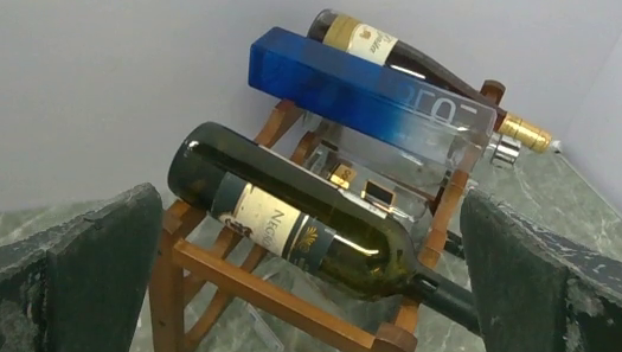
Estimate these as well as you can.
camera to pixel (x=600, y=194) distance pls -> 95.2 centimeters
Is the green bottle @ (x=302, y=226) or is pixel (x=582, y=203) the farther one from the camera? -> pixel (x=582, y=203)
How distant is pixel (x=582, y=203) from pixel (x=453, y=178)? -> 53.8 centimeters
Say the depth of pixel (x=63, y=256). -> 9.8 centimeters
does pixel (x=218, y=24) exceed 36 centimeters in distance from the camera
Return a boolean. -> true
